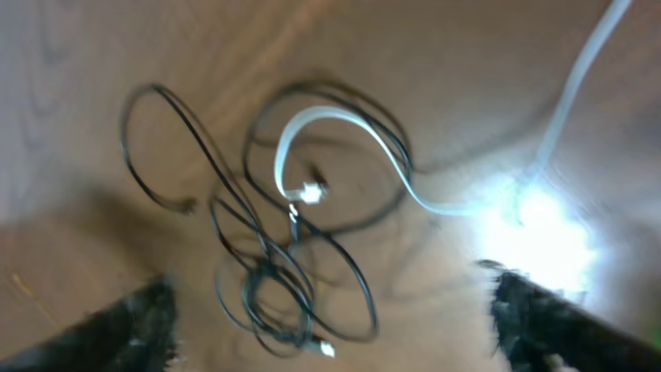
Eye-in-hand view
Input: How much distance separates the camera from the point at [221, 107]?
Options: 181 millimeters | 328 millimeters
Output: 328 millimeters
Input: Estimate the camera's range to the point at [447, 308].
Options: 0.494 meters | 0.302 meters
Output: 0.302 meters
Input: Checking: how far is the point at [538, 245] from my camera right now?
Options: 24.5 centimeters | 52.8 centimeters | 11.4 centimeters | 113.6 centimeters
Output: 24.5 centimeters
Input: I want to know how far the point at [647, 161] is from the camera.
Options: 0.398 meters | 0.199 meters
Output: 0.199 meters
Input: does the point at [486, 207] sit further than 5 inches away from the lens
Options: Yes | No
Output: Yes
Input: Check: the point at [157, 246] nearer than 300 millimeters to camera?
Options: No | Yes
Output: No
